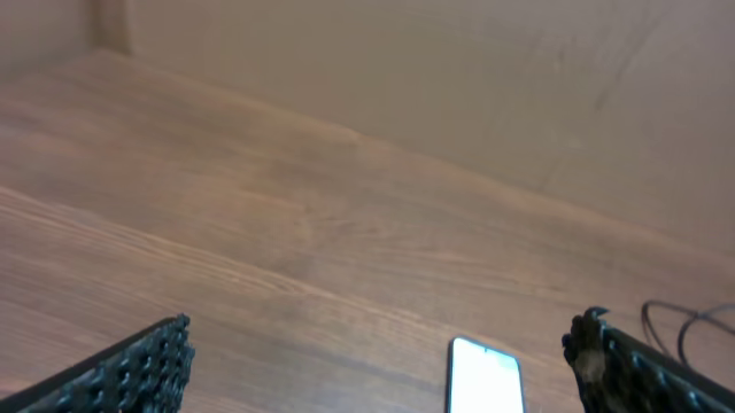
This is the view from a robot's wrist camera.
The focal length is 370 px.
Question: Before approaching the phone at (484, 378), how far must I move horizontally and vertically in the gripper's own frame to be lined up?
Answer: right by 0.116 m, down by 0.246 m

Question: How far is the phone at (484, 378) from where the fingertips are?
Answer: approx. 0.331 m

